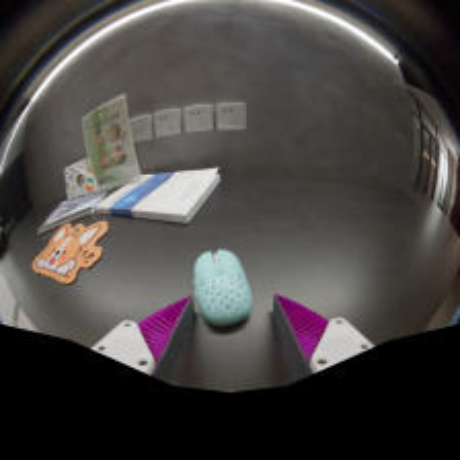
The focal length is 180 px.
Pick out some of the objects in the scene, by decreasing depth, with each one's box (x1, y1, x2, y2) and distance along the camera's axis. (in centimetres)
1. white wall socket: [154, 109, 181, 138]; 47.2 cm
2. white wall socket: [183, 105, 214, 133]; 47.0 cm
3. white wall socket: [216, 103, 246, 129]; 46.9 cm
4. white wall socket: [129, 115, 152, 142]; 46.9 cm
5. white booklet: [82, 94, 140, 191]; 40.0 cm
6. white booklet: [94, 168, 220, 224]; 39.1 cm
7. mint green computer mouse: [193, 248, 253, 327]; 17.4 cm

